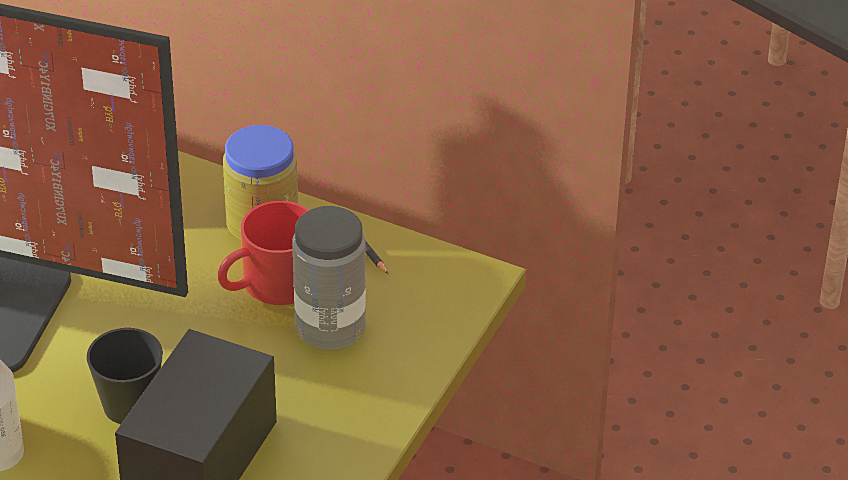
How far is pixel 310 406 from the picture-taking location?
2.633 metres

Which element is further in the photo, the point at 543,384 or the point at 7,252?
the point at 543,384

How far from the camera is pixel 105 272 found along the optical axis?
8.618ft

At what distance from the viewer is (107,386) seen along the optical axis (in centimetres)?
256.3

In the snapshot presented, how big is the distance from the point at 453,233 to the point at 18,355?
699 millimetres

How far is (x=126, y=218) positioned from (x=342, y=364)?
0.933 ft

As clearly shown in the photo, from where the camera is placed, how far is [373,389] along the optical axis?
265.1 centimetres

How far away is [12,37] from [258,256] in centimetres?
39.7

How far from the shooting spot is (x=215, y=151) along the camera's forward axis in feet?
10.771

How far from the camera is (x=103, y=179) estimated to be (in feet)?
8.320

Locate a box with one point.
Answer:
[200, 413]

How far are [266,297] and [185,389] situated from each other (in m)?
0.246

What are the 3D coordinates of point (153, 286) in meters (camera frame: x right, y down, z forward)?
(-0.276, 0.048, 2.621)

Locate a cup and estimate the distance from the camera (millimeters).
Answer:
[123,368], 2632 millimeters

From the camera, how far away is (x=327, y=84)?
122.56 inches

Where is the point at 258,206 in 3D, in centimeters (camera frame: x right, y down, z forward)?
(-17.7, -3.6, 273.9)

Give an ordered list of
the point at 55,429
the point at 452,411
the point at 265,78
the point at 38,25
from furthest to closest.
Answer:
the point at 452,411, the point at 265,78, the point at 55,429, the point at 38,25

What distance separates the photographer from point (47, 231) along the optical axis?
261.0 cm

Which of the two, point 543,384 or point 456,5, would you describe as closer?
point 456,5
